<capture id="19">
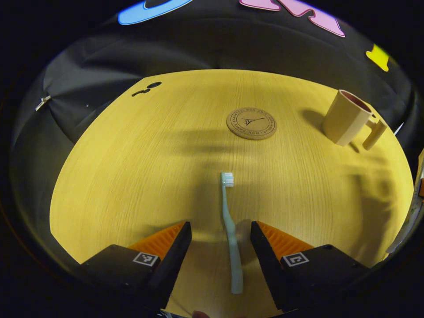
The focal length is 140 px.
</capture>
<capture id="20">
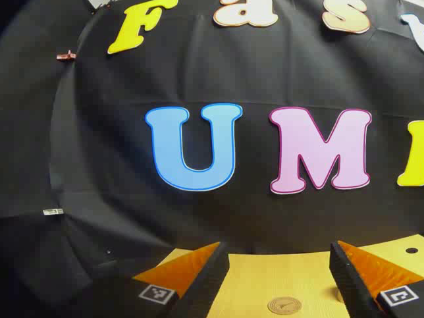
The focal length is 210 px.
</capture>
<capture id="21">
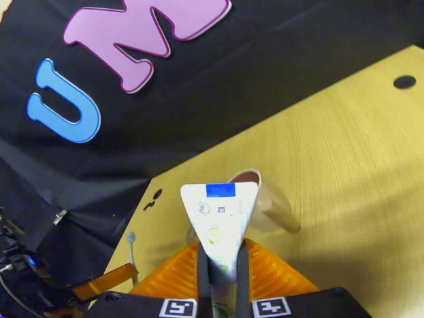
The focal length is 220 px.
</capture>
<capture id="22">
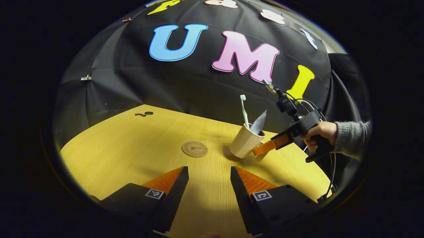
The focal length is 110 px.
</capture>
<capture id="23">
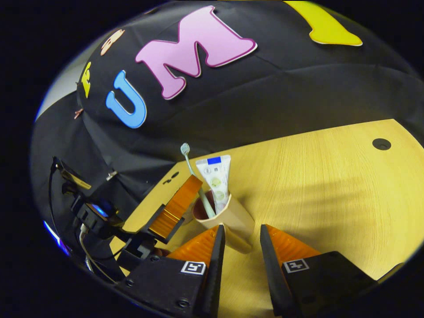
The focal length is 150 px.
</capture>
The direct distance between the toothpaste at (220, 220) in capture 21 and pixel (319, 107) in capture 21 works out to 0.462 meters.
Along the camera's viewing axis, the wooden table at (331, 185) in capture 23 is 0.181 meters out.
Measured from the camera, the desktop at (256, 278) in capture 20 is 0.605 meters away.
